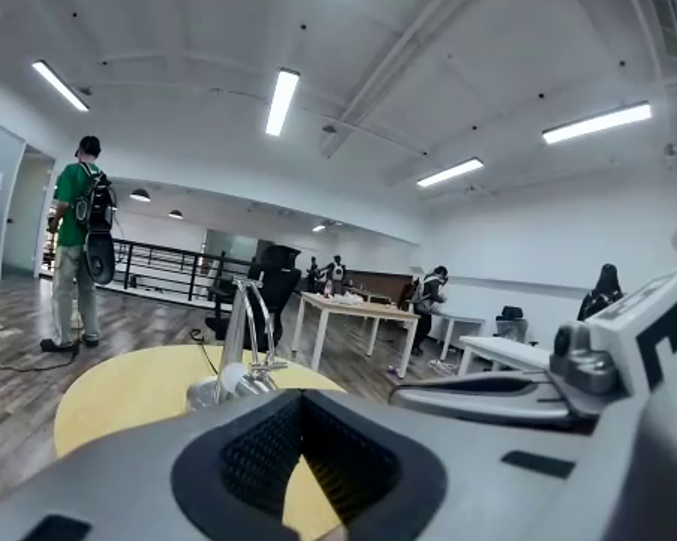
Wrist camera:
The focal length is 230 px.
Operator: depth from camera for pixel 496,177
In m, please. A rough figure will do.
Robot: 3.68m.
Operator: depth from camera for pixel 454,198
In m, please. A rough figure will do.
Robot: 4.75m.
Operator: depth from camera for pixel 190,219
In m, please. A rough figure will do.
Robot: 5.03m.
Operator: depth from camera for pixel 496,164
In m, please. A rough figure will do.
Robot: 3.38m.
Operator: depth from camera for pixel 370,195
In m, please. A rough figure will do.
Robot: 4.76m.
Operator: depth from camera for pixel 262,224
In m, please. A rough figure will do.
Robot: 5.56m.
